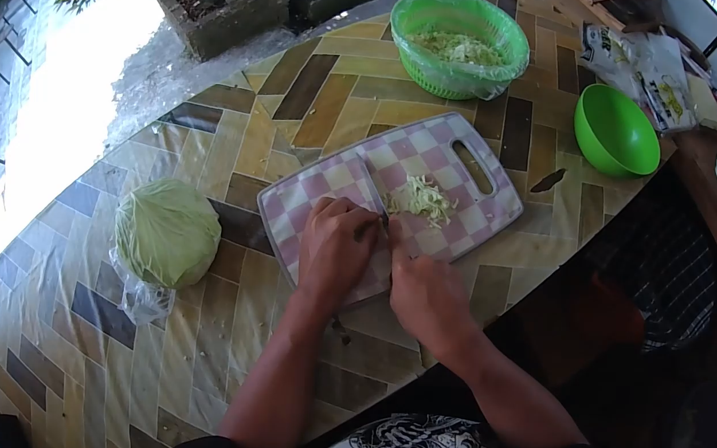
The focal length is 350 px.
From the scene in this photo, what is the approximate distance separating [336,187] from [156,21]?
268.2cm

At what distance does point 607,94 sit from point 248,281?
0.713 metres

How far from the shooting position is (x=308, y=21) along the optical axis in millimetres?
2177

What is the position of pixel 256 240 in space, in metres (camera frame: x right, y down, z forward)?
(-0.145, 0.022, 0.488)

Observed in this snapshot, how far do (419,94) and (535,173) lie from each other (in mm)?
241

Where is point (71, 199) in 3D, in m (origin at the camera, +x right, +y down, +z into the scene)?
(-0.561, -0.056, 0.517)

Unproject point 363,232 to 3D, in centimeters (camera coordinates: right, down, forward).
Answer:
(0.6, 1.0, 44.4)

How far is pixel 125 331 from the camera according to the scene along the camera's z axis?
0.434 metres

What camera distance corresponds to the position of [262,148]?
54.0 centimetres

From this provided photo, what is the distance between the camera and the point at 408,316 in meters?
0.379

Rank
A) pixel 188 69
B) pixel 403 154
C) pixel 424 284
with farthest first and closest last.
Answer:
pixel 188 69, pixel 403 154, pixel 424 284

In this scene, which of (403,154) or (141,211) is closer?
(141,211)

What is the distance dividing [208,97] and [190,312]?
385 millimetres

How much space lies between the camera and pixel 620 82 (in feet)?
1.945

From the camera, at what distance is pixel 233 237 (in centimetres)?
49.0

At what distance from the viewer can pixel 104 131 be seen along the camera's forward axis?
177.8 cm

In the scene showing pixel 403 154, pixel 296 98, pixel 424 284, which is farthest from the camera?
pixel 296 98

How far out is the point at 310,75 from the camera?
0.595 metres

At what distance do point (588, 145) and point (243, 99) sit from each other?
0.609 m

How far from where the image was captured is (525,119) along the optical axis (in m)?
0.574

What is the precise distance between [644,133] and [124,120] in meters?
2.467

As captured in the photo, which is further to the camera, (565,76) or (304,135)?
(565,76)
